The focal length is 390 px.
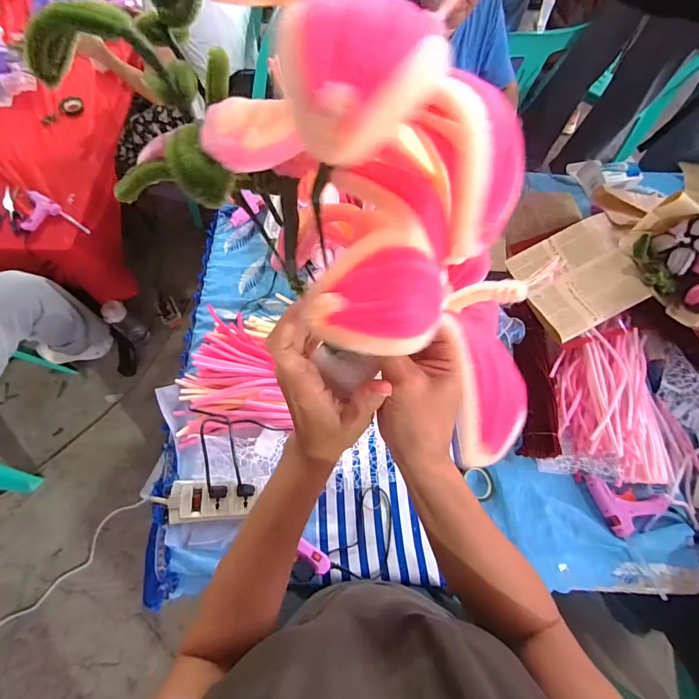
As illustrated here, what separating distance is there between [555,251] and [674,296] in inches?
9.42

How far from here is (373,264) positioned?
0.130m

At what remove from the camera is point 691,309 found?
0.733 metres

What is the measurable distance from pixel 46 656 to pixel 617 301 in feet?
5.546

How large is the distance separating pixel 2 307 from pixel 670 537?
57.69 inches

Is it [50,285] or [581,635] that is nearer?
[50,285]

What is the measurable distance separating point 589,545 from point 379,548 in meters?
0.349

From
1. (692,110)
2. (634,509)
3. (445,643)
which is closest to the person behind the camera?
(445,643)

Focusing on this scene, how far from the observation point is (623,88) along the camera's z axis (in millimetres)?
1397

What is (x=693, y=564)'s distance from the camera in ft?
2.149

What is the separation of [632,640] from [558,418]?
1.031 metres

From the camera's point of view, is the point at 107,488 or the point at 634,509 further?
the point at 107,488

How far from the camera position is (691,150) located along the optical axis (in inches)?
43.02

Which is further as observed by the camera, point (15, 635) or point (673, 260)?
point (15, 635)

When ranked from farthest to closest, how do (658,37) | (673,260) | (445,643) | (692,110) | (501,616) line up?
1. (658,37)
2. (692,110)
3. (673,260)
4. (501,616)
5. (445,643)

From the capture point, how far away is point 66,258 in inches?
43.47

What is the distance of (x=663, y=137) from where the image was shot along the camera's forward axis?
44.45 inches

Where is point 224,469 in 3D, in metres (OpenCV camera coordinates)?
(-0.206, 0.199, 0.646)

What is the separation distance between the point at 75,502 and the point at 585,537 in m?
1.443

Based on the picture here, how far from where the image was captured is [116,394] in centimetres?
141.1

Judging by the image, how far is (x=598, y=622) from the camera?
124.6cm

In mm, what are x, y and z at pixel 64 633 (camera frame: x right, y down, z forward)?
(-813, 810, 1111)

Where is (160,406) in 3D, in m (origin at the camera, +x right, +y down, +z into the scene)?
(-0.322, 0.097, 0.664)
